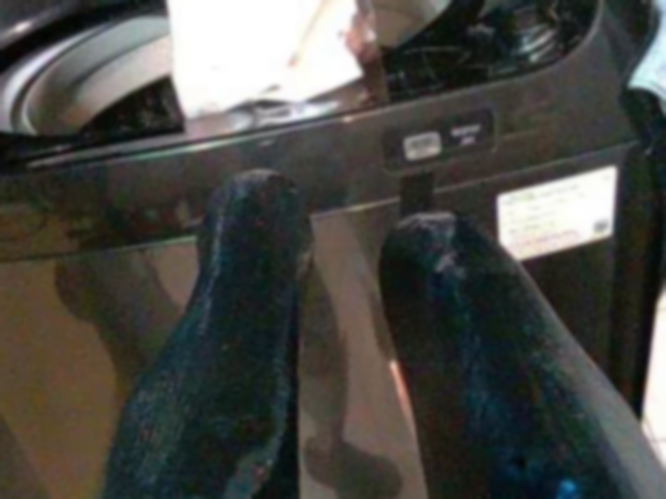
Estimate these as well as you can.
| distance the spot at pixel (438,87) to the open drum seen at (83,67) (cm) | 46 |
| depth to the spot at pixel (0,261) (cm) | 38 |
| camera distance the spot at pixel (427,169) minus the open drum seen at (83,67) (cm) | -33 |
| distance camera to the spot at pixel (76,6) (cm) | 68 |
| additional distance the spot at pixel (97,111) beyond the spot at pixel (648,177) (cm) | 33 |
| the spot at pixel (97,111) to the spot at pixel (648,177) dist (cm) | 51 |
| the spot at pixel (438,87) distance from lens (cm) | 33 |
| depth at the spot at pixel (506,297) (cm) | 8 |
